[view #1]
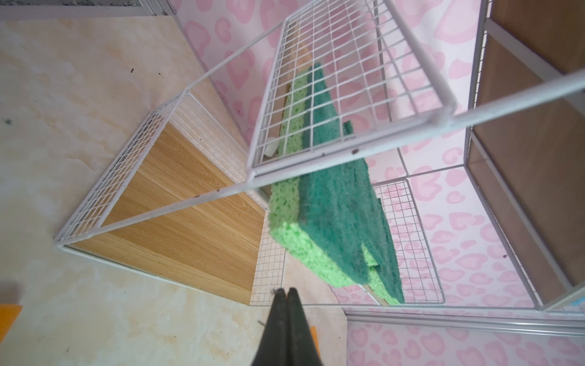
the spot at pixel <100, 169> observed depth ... 24.2cm
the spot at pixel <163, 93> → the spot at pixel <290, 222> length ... 36.5cm
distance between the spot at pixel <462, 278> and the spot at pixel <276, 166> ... 85.6cm
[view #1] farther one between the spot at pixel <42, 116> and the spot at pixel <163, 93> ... the spot at pixel <163, 93>
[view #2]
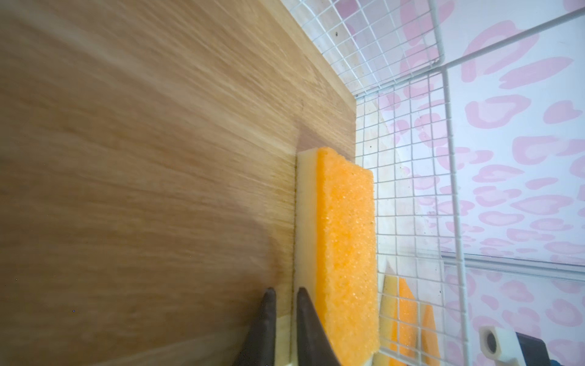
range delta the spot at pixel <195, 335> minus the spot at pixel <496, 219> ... -39.6cm
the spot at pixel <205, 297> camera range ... 7.6cm
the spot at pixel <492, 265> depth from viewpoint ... 60.2cm
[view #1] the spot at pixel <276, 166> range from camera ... 8.7cm
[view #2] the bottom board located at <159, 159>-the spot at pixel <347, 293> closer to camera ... the bottom board located at <159, 159>
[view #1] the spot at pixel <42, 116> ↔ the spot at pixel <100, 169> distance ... 6.6cm
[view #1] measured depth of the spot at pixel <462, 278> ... 65.1cm
